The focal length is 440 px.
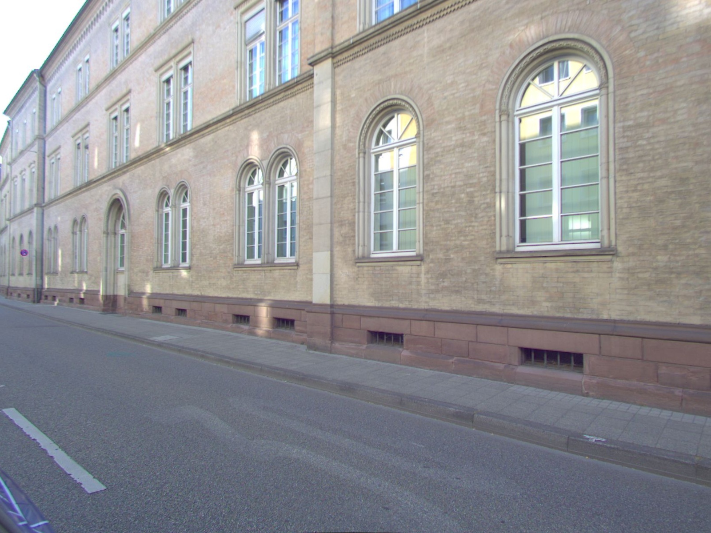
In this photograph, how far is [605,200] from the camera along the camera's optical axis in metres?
6.14

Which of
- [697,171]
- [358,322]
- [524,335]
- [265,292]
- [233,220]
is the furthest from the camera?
[233,220]

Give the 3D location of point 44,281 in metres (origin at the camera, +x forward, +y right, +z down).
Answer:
(27.06, -19.00, 0.92)

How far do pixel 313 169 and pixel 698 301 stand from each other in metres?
7.26

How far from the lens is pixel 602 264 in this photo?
5512 mm

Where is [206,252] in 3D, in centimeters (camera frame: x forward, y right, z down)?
(1313, -440, -41)

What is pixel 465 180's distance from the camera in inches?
271

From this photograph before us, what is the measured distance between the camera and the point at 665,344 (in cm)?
496

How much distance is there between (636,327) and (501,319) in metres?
1.67

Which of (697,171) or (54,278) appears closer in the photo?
(697,171)

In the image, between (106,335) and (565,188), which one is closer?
(565,188)

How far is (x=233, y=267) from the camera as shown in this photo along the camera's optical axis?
11.9 m

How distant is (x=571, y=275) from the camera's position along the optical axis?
5.77 m

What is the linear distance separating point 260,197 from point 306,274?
317cm

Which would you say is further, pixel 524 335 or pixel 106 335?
pixel 106 335

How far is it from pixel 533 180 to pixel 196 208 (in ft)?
33.7

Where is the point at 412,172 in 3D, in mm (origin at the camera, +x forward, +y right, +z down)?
(8398, 1078, -1730)

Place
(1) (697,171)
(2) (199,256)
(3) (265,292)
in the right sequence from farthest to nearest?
1. (2) (199,256)
2. (3) (265,292)
3. (1) (697,171)

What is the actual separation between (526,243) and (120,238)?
61.0 ft

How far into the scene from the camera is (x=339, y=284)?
876cm

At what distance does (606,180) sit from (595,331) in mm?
1831

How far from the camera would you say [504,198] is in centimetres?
643

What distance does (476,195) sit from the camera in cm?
672
